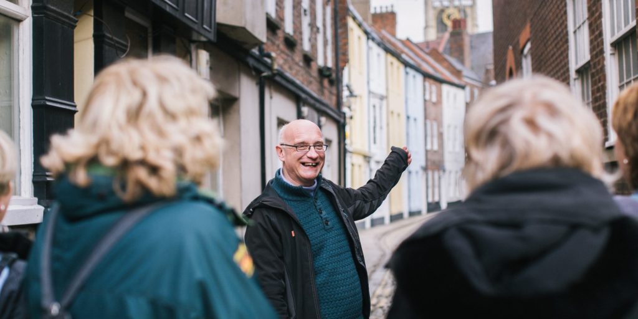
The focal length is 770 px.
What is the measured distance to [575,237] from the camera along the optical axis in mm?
1859

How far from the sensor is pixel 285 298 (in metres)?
4.12

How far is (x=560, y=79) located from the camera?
36.3 feet

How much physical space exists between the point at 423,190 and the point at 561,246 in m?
44.5

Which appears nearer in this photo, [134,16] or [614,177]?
[614,177]

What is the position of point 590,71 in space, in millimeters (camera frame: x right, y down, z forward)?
(3222, -1039, 9109)

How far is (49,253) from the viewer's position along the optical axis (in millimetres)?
1991

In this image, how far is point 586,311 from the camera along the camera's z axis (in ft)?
6.21

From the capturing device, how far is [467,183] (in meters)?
2.16

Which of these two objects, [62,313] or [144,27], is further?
[144,27]

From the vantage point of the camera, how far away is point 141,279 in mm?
1861

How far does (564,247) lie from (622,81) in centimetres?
626

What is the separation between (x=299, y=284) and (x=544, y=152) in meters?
2.40

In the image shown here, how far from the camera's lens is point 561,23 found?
34.2ft

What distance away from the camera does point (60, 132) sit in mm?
6090

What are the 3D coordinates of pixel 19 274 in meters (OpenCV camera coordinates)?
(-0.91, 0.35, 2.34)

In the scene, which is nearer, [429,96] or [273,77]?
[273,77]

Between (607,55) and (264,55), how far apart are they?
6412 mm

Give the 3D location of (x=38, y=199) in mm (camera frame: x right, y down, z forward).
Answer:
(-2169, 306, 5941)

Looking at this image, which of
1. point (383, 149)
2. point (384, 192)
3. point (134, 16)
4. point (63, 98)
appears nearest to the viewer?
point (384, 192)

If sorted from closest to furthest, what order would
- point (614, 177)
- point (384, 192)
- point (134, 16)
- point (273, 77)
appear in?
point (614, 177) → point (384, 192) → point (134, 16) → point (273, 77)

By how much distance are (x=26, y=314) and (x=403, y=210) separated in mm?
38809

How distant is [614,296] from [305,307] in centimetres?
241
